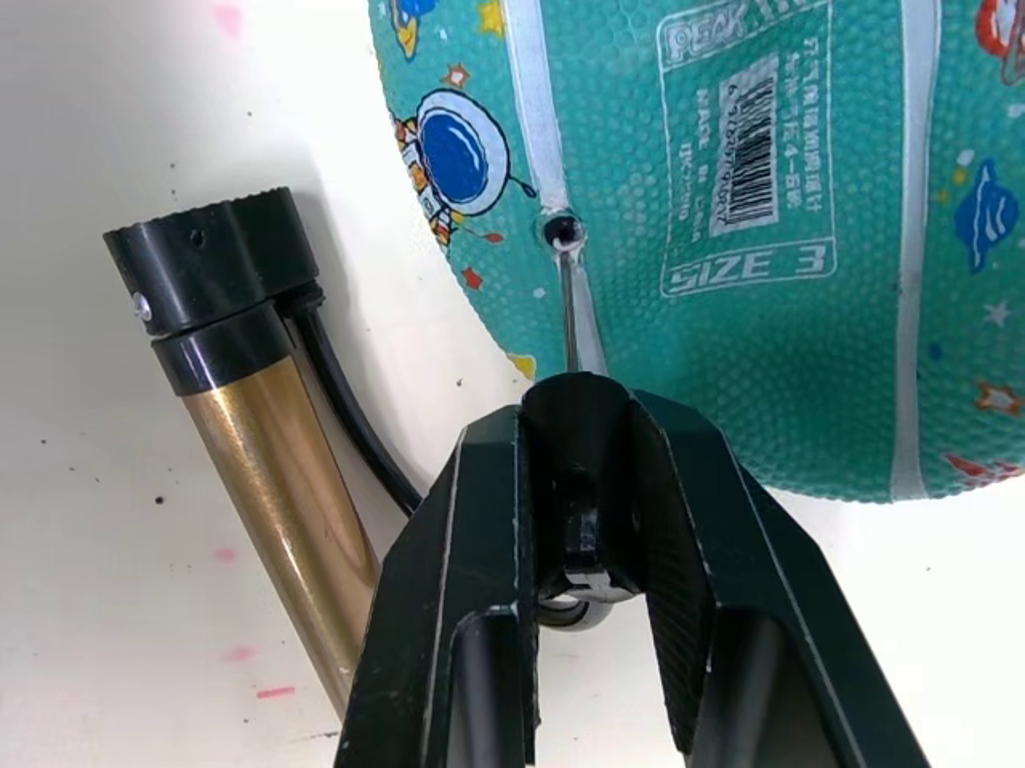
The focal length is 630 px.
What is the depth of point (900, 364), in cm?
10.2
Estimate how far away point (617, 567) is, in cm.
7.9
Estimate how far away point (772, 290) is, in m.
0.112
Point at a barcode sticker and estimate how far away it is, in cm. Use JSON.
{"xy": [745, 200], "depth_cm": 11.1}
